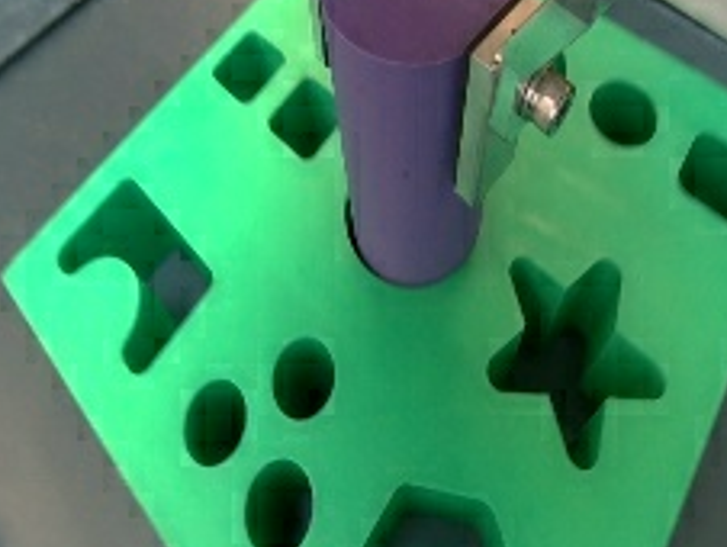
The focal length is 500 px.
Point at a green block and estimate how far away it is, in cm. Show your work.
Pixel: (278, 410)
Endpoints: (79, 192), (710, 434)
Size in pixels = √((710 - 79)² + (434 - 192)²) = 676 px
Physical size ≈ 24.3 cm
Distance from the camera = focal length · physical size / size in pixels = 500 · 24.3 / 676 = 18.0 cm
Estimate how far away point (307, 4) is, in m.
0.24
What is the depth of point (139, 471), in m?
0.16
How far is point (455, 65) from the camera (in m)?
0.11
